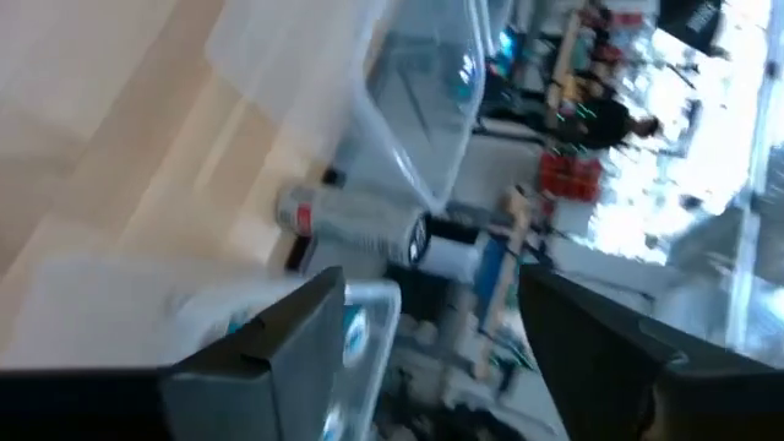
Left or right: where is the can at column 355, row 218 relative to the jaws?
Left, that's it.

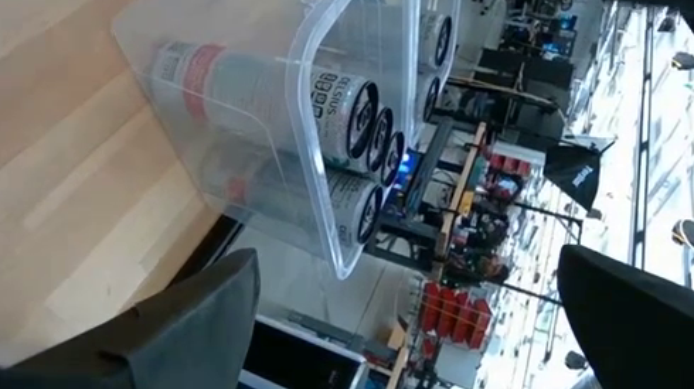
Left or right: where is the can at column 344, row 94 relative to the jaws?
Left, that's it.

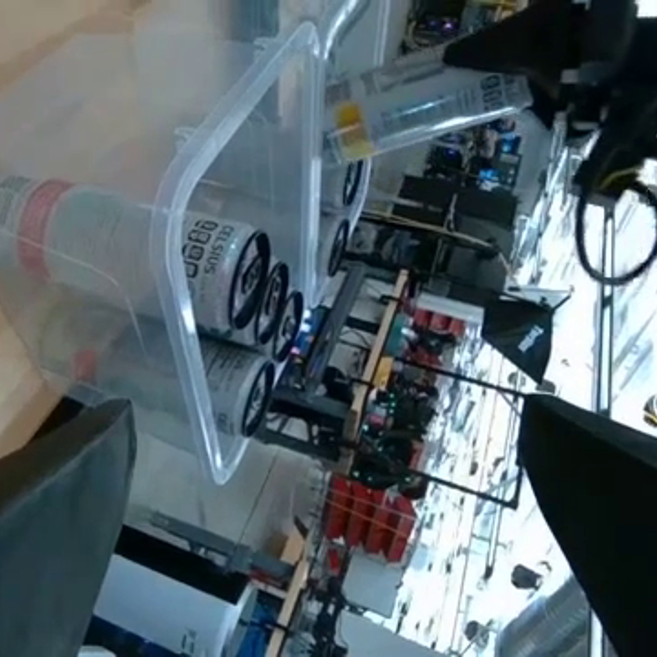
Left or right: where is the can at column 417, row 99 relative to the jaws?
Right, that's it.

